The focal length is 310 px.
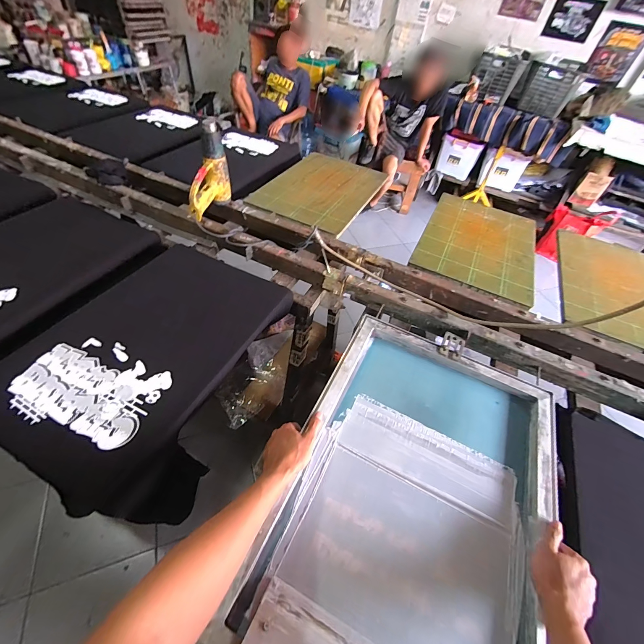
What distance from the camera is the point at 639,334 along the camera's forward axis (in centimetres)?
93.0

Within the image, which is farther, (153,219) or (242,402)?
(242,402)

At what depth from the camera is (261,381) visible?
4.683 feet

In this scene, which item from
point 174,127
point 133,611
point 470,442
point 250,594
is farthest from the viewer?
point 174,127

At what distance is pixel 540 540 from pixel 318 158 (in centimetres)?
163.9

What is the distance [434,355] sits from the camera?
0.77m

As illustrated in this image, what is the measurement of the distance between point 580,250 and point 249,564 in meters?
1.58

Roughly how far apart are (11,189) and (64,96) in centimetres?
114.8

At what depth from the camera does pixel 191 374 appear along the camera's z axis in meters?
0.67

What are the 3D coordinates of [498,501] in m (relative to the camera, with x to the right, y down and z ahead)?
(0.328, 0.335, 0.576)

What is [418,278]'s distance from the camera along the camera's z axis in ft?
3.09

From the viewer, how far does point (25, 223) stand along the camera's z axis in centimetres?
94.0

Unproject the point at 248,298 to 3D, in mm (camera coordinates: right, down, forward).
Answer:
(-184, -59, 773)

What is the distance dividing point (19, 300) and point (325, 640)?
983mm

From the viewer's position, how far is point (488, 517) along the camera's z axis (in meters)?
0.56

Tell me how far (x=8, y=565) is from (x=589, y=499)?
81.73 inches

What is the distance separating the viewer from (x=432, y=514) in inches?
21.60

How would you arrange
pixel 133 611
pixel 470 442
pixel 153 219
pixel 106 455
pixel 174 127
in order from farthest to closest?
pixel 174 127, pixel 153 219, pixel 470 442, pixel 106 455, pixel 133 611

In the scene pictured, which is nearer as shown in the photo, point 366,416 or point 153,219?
point 366,416

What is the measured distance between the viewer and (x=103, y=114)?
1.88 metres

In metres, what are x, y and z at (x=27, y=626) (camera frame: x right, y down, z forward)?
(-1.031, 1.068, 1.084)

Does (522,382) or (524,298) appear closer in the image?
(522,382)

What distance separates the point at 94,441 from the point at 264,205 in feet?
3.11
